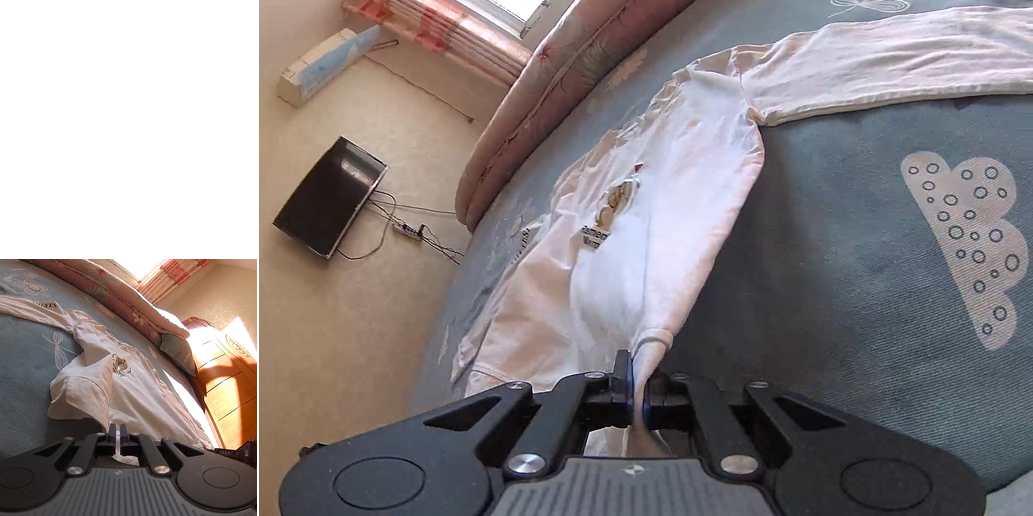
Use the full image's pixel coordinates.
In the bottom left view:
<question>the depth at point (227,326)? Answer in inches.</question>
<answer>51.3 inches</answer>
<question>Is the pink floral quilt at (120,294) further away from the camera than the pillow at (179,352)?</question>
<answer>nope</answer>
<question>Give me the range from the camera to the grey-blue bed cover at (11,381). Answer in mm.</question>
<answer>177 millimeters</answer>
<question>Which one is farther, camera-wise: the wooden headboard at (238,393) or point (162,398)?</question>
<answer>the wooden headboard at (238,393)</answer>
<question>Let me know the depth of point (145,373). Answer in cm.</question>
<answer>57.8 centimeters</answer>
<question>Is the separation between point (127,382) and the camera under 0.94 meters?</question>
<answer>yep</answer>
